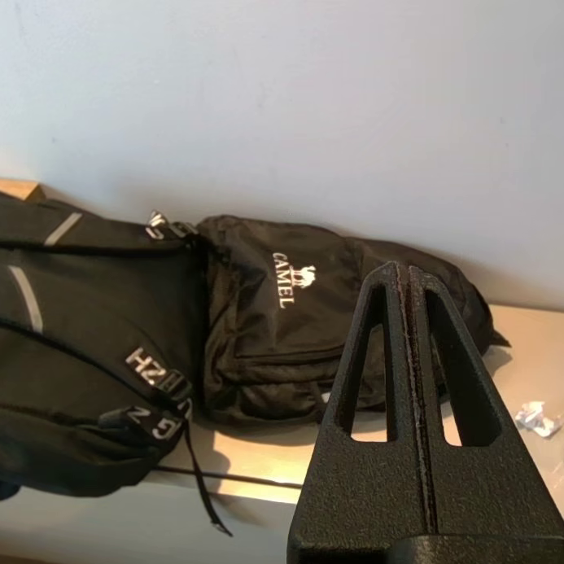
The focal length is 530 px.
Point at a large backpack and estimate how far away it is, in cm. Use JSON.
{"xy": [24, 303], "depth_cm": 49.2}
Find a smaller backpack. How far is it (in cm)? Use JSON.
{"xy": [288, 269], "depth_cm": 67.7}
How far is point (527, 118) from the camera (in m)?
0.606
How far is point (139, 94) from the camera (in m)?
0.641
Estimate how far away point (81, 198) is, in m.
0.775
